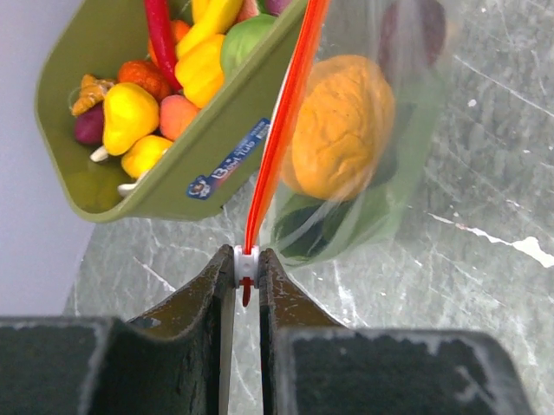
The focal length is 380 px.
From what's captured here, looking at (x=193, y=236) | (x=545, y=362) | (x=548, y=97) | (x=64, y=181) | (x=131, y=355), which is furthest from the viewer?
(x=193, y=236)

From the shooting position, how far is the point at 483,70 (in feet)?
1.22

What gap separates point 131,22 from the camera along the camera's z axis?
0.49 metres

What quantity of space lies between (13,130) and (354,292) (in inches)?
19.13

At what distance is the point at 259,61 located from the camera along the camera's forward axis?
307 mm

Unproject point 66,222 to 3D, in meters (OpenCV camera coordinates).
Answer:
(-0.344, 0.024, 0.597)

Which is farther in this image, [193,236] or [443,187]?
[193,236]

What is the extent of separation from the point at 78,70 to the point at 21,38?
2.81 inches

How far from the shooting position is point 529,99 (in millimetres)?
349

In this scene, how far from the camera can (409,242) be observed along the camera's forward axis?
0.38 m

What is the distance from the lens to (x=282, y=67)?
0.34m

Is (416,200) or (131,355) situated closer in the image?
(131,355)

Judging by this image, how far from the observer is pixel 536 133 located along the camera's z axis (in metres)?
0.34

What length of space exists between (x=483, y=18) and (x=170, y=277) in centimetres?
48.6

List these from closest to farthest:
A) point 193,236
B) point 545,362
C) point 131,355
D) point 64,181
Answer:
point 131,355 → point 545,362 → point 64,181 → point 193,236

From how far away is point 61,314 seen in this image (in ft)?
2.11

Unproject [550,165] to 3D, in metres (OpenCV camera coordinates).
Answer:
(0.240, -0.037, 0.334)

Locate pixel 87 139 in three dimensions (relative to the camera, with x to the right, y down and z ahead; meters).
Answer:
(-0.242, -0.088, 0.470)

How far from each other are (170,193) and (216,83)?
147mm

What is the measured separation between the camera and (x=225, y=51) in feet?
1.22

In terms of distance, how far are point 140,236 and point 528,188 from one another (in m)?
0.50

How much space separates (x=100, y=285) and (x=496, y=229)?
565mm
